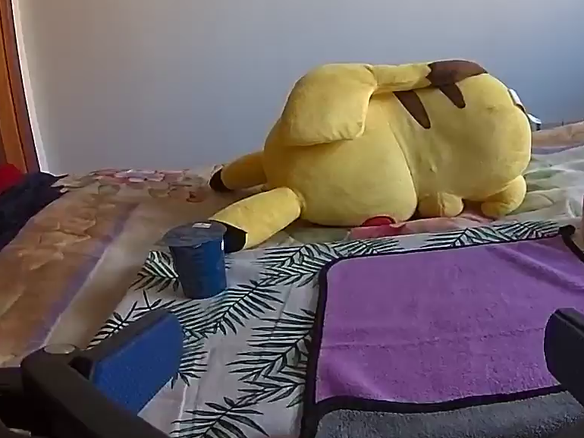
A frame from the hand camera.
Which direction, right or left, would you tug the blue cup to get it farther from the middle of the image?
A: left
B: right

A

To reach the yellow plush toy starting at the blue cup, which would be the wrong way to move in the image, left or right?
A: right
B: left

B

Suppose the image is cut in two down the middle and only the right piece is saved. Is the yellow plush toy in the saved piece?
A: no
B: yes

B

After applying np.flipud to the image, which would appear lower, the blue cup or the yellow plush toy?
A: the blue cup
B: the yellow plush toy

B

